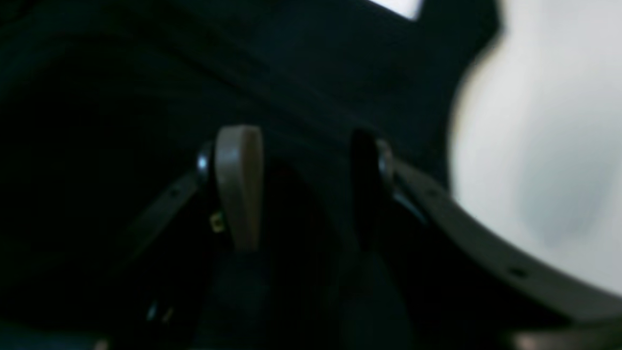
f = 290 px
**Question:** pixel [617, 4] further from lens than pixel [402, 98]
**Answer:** yes

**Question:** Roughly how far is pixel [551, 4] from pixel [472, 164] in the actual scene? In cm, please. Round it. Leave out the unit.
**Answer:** 10

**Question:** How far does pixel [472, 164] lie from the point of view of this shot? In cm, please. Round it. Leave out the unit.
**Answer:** 16

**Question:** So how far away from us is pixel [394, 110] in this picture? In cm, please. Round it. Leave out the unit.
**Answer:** 14

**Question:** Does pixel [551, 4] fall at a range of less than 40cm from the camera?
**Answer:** yes

